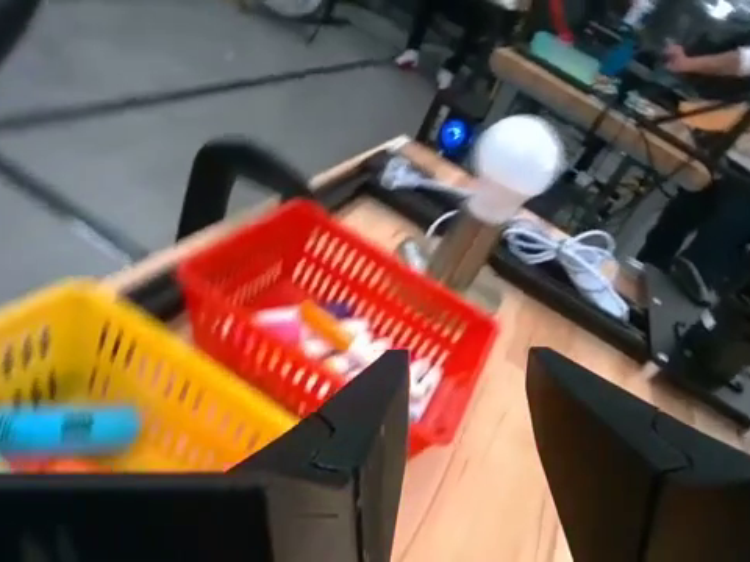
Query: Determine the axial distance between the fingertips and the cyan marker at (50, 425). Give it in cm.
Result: Approx. 5.5 cm.
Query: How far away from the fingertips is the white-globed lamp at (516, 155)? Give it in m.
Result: My estimate: 0.260 m.
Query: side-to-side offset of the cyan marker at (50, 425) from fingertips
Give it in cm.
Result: My estimate is 14.6 cm left.
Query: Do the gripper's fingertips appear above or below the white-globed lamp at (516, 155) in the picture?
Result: The gripper's fingertips appear below the white-globed lamp at (516, 155) in the picture.
